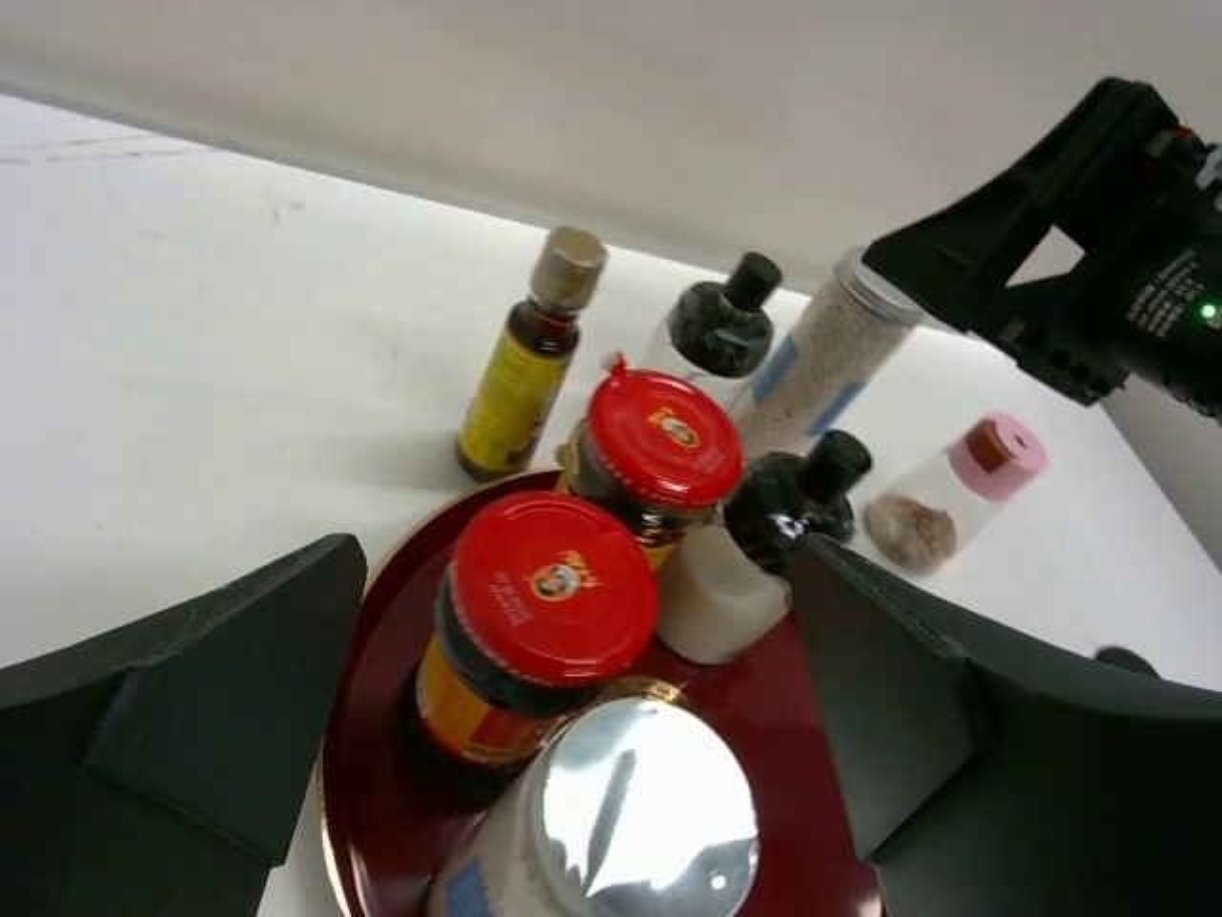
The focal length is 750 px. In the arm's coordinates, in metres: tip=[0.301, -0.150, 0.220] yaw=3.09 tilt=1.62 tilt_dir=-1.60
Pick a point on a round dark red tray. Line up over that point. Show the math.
Round dark red tray: at (388, 831)
Where the gripper would land: (393, 840)
Offset right in the picture ≈ -0.003 m
Offset up in the picture ≈ 0.003 m
Picture right, in the arm's axes = (cos(yaw), sin(yaw)) = (cos(3.09), sin(3.09)) = (-0.999, 0.052)
Picture up, in the arm's axes = (-sin(yaw), cos(yaw)) = (-0.052, -0.999)
Move = offset right * picture right + offset up * picture up = -0.003 * (-0.999, 0.052) + 0.003 * (-0.052, -0.999) = (0.003, -0.003) m
New position = tip + move = (0.301, -0.150) + (0.003, -0.003) = (0.304, -0.153) m
Distance to move = sqrt(0.003^2 + (-0.003)^2) = 0.004 m
Already lined up (within 0.02 m)? 0.004 < 0.02, so yes
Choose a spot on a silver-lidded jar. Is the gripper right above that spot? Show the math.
Silver-lidded jar: at (631, 820)
Where the gripper would land: (393, 840)
Offset right in the picture ≈ 0.036 m
Offset up in the picture ≈ -0.030 m (measured parallel to the ground, though from here the point appears above the landing spot)
Picture right, in the arm's axes = (cos(yaw), sin(yaw)) = (cos(3.09), sin(3.09)) = (-0.999, 0.052)
Picture up, in the arm's axes = (-sin(yaw), cos(yaw)) = (-0.052, -0.999)
Move = offset right * picture right + offset up * picture up = 0.036 * (-0.999, 0.052) + (-0.030) * (-0.052, -0.999) = (-0.034, 0.032) m
New position = tip + move = (0.301, -0.150) + (-0.034, 0.032) = (0.267, -0.118) m
Distance to move = sqrt((-0.034)^2 + 0.032^2) = 0.047 m
Lined up (within 0.02 m)? 0.047 >= 0.02, so no
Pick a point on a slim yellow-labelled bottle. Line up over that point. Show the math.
Slim yellow-labelled bottle: at (531, 354)
Where the gripper would land: (393, 840)
Offset right in the picture ≈ 0.011 m
Offset up in the picture ≈ 0.187 m
Picture right, in the arm's axes = (cos(yaw), sin(yaw)) = (cos(3.09), sin(3.09)) = (-0.999, 0.052)
Picture up, in the arm's axes = (-sin(yaw), cos(yaw)) = (-0.052, -0.999)
Move = offset right * picture right + offset up * picture up = 0.011 * (-0.999, 0.052) + 0.187 * (-0.052, -0.999) = (-0.021, -0.186) m
New position = tip + move = (0.301, -0.150) + (-0.021, -0.186) = (0.280, -0.336) m
Distance to move = sqrt((-0.021)^2 + (-0.186)^2) = 0.187 m
Already lined up (within 0.02 m)? 0.187 >= 0.02, so no
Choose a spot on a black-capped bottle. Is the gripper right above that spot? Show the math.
Black-capped bottle: at (711, 342)
Where the gripper would land: (393, 840)
Offset right in the picture ≈ 0.107 m
Offset up in the picture ≈ 0.233 m
Picture right, in the arm's axes = (cos(yaw), sin(yaw)) = (cos(3.09), sin(3.09)) = (-0.999, 0.052)
Picture up, in the arm's axes = (-sin(yaw), cos(yaw)) = (-0.052, -0.999)
Move = offset right * picture right + offset up * picture up = 0.107 * (-0.999, 0.052) + 0.233 * (-0.052, -0.999) = (-0.119, -0.227) m
New position = tip + move = (0.301, -0.150) + (-0.119, -0.227) = (0.182, -0.377) m
Distance to move = sqrt((-0.119)^2 + (-0.227)^2) = 0.256 m
Lined up (within 0.02 m)? 0.256 >= 0.02, so no
